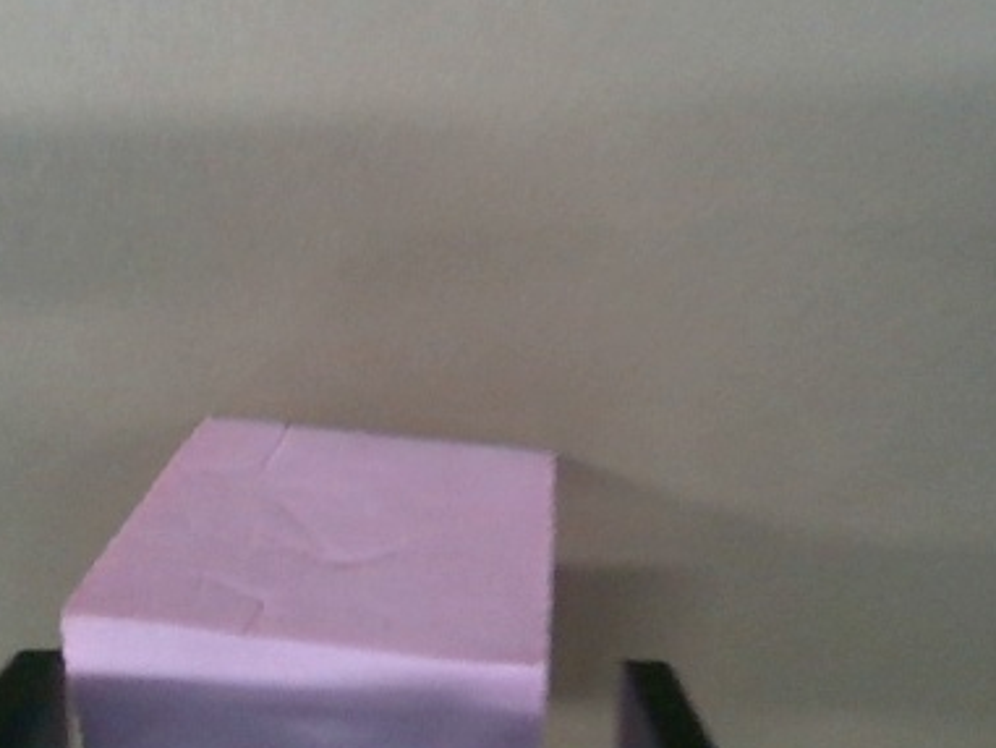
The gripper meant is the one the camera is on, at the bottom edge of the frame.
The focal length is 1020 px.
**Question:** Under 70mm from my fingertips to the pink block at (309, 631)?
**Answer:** yes

